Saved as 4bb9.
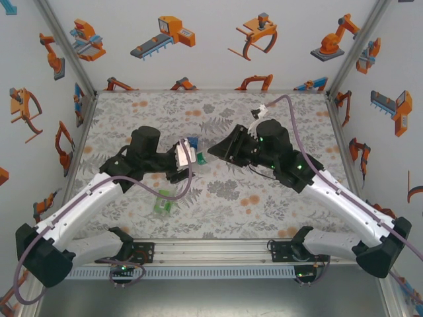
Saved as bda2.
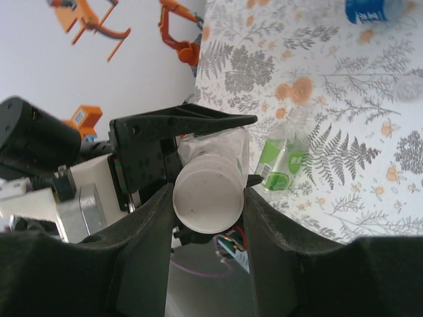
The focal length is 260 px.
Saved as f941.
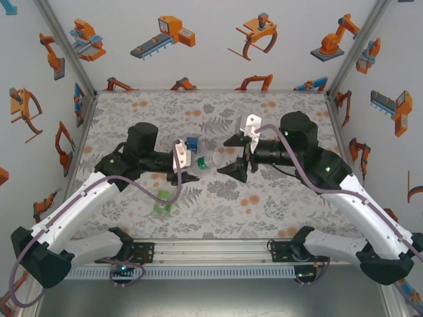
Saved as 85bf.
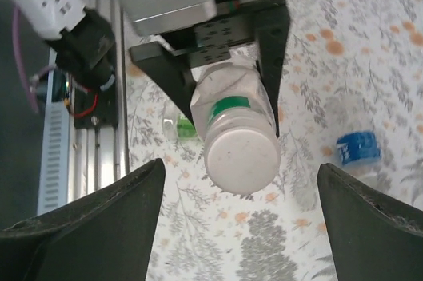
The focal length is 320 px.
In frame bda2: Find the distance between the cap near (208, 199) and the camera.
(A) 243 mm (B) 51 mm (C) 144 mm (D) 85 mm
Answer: (C)
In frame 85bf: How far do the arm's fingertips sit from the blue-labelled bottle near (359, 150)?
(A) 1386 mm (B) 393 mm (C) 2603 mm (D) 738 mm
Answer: (B)
